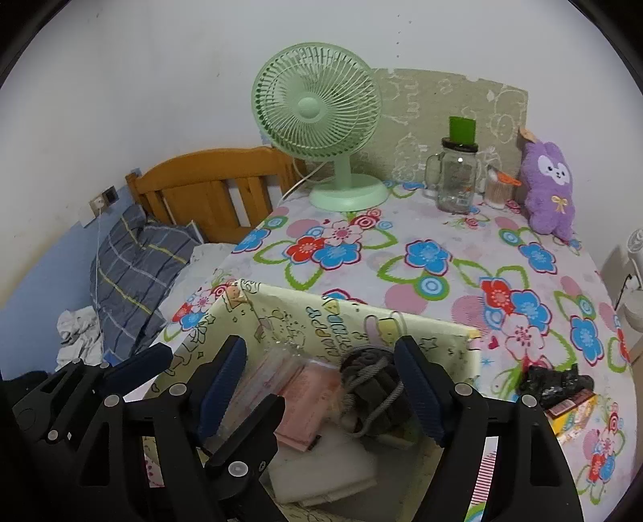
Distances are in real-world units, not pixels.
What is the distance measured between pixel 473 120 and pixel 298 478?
530 mm

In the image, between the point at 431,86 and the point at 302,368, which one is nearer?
the point at 302,368

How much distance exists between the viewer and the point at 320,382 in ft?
0.641

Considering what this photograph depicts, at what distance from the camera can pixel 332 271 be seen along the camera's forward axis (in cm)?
34.2

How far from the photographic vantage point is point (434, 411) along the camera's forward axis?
0.064m

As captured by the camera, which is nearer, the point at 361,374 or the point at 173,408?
the point at 173,408

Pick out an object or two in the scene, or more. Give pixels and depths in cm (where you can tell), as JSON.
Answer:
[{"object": "small box", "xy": [572, 410]}, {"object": "cord", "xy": [374, 386]}, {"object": "pink packet", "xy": [310, 398], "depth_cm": 18.0}, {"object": "pale yellow cartoon-print fabric box", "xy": [362, 317], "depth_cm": 16.4}, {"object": "clear plastic packet", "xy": [257, 378]}]

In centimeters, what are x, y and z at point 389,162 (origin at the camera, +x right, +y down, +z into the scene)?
(16.9, -27.3, 53.6)

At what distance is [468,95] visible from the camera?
1.144 ft

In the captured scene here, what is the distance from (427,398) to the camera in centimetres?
7.0

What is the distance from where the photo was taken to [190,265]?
0.700 m

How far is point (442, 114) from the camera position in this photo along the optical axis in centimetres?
40.7

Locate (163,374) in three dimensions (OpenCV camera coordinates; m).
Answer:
(-0.108, 0.069, 0.137)

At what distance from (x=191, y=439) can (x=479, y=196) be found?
0.621 m

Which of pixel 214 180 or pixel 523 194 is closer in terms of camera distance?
pixel 523 194

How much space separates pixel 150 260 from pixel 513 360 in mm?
991

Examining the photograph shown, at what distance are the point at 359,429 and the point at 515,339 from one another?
0.210 meters

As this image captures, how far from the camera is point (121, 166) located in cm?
88.3
